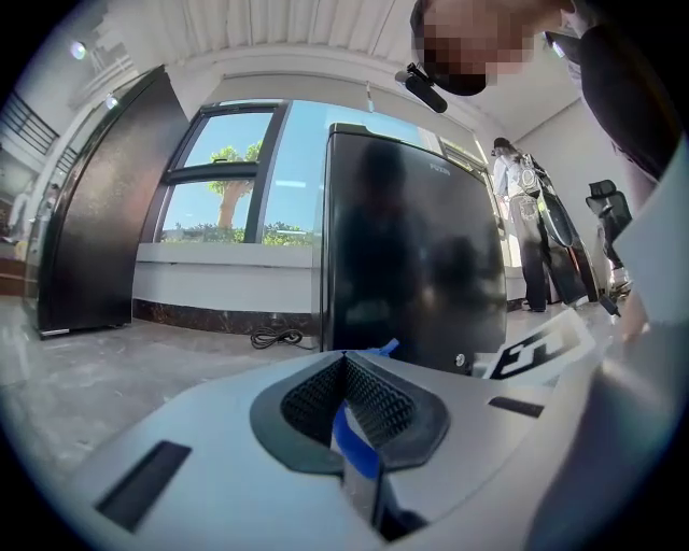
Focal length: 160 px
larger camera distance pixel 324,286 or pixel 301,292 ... pixel 301,292
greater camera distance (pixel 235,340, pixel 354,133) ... pixel 235,340
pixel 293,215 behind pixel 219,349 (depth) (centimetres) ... 64
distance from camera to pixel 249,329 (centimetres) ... 62
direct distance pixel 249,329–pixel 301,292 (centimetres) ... 28
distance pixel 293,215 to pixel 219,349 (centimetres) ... 92
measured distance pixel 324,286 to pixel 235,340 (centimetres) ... 56
